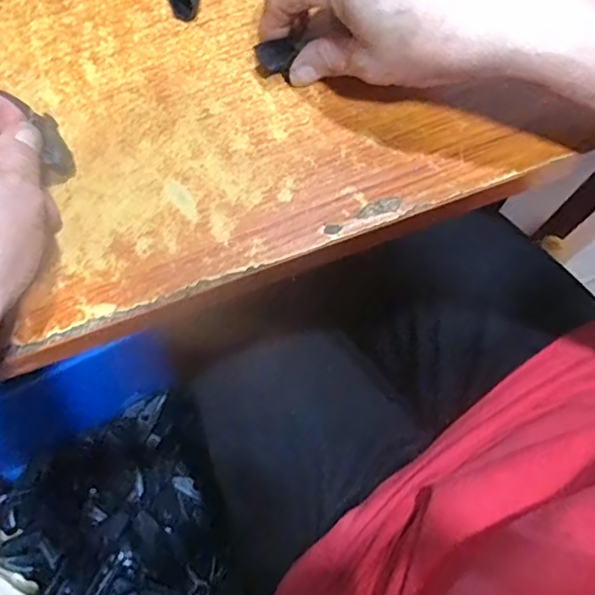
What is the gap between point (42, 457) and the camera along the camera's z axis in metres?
0.79

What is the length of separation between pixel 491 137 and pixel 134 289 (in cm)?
20.4

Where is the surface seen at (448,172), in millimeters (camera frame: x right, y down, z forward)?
(79, -66, 301)

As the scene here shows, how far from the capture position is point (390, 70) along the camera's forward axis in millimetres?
264

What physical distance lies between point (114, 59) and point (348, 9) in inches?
5.92

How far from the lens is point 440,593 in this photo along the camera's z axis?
286 millimetres

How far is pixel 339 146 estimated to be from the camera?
30.8 centimetres

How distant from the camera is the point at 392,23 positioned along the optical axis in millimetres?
243

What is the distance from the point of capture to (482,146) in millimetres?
306

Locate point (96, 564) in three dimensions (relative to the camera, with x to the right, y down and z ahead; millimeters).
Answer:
(-236, 310, 694)

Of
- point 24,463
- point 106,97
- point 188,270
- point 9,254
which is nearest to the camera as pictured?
point 9,254

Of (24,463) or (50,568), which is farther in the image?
(24,463)

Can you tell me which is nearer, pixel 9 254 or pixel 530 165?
pixel 9 254

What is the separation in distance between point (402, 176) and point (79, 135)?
0.18 m

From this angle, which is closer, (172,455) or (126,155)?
(126,155)

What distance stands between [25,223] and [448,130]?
216mm

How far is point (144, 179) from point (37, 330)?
0.09m

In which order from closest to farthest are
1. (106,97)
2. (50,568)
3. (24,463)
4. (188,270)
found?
(188,270) → (106,97) → (50,568) → (24,463)

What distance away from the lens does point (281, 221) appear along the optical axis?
296mm

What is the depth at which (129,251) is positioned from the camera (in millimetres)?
293

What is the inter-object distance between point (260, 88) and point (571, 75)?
159 mm

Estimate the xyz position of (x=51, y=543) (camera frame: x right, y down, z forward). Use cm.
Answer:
(-30.0, 29.8, 71.8)

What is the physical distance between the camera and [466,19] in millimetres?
234
